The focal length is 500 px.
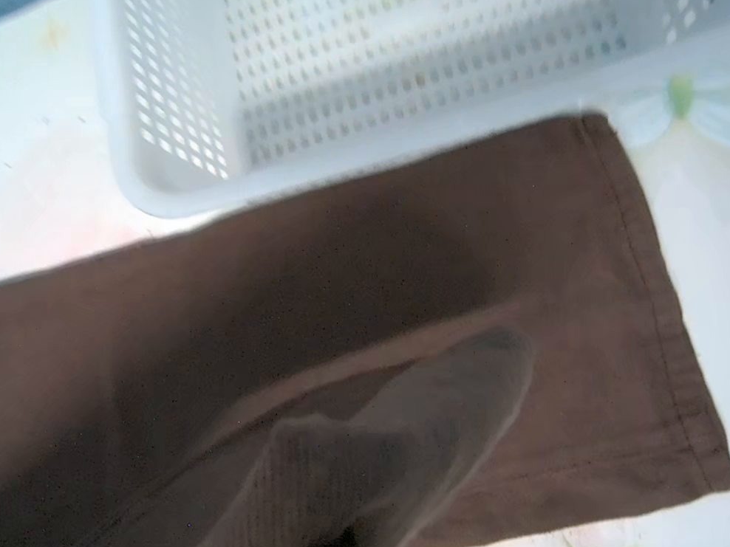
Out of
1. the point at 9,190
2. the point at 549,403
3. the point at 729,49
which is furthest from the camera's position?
the point at 9,190

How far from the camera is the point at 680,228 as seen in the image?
0.318m

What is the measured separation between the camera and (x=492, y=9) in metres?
0.354

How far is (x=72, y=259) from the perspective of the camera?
36.3 cm

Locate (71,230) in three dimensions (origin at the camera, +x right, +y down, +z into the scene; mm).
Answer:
(-231, -31, 368)

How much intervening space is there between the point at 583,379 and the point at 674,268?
8.3cm

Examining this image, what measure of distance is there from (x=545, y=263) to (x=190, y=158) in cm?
23.1

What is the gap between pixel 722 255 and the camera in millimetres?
313

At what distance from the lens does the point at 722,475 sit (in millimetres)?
292

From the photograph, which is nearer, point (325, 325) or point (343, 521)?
point (343, 521)

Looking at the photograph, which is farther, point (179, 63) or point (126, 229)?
point (126, 229)

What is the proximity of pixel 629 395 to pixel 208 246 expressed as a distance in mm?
279

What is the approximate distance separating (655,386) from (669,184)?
0.115 meters

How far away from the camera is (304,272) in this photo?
338 mm

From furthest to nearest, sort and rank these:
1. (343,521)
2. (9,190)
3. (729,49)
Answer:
(9,190), (729,49), (343,521)

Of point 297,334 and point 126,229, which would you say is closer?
point 297,334

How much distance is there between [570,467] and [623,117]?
205mm

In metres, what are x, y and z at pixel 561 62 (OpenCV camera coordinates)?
(0.127, -0.131, 0.342)

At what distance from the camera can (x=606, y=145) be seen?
32.6 cm

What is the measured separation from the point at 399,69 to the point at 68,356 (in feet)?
1.023

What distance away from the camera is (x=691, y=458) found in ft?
0.965

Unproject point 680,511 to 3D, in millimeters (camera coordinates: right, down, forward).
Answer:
(170, 122, 293)

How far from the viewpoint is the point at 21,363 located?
0.354 metres
